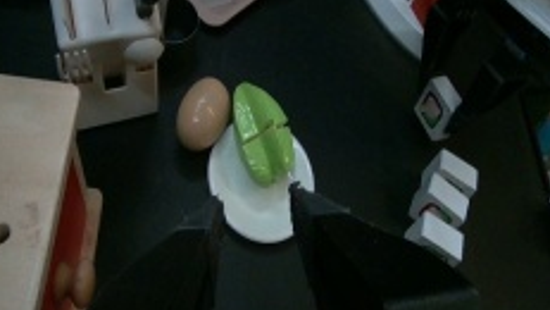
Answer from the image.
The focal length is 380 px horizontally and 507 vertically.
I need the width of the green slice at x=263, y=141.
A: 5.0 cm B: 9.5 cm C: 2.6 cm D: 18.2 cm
A: 5.0 cm
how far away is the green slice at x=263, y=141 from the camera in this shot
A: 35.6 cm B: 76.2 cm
A: 35.6 cm
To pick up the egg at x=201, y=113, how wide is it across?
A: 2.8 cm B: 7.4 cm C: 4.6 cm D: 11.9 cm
C: 4.6 cm
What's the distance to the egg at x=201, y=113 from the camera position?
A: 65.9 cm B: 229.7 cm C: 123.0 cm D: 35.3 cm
D: 35.3 cm
